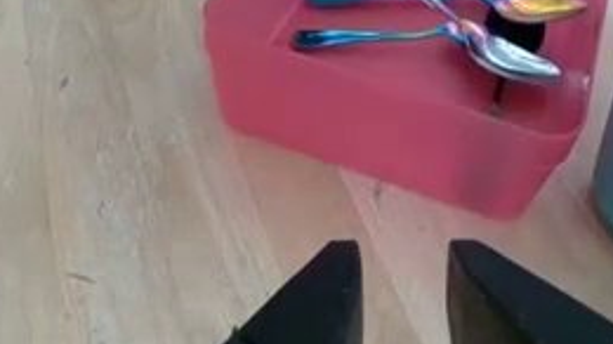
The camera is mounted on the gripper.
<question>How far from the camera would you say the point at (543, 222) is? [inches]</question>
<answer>15.1 in.</answer>
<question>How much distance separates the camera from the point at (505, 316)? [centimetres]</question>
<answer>8.0 cm.</answer>
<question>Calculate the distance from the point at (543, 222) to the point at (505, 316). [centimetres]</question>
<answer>31.8 cm.</answer>
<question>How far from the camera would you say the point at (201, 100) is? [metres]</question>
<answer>0.416 m.</answer>
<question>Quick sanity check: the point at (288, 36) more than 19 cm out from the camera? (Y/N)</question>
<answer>Y.</answer>
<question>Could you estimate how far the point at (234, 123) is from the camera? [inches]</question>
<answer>15.8 in.</answer>
